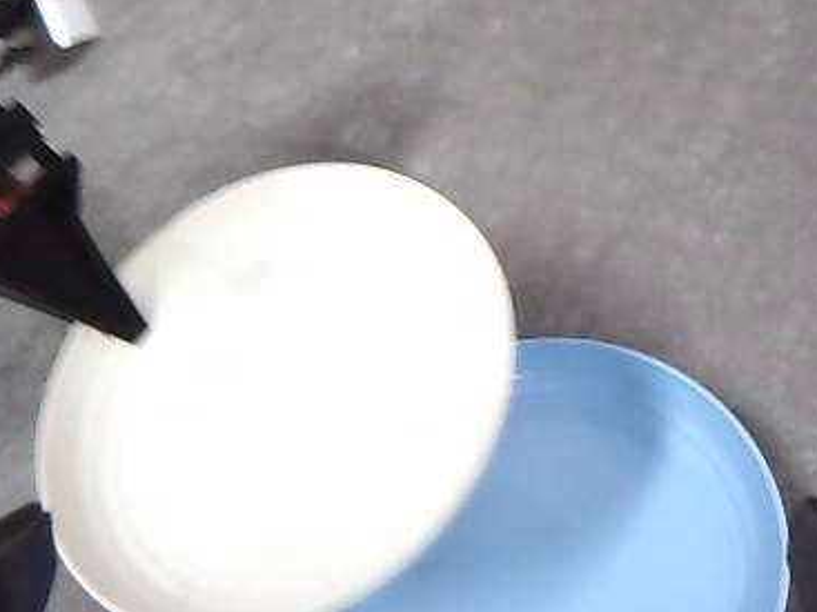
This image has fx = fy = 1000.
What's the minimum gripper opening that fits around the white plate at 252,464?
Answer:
around 197 mm
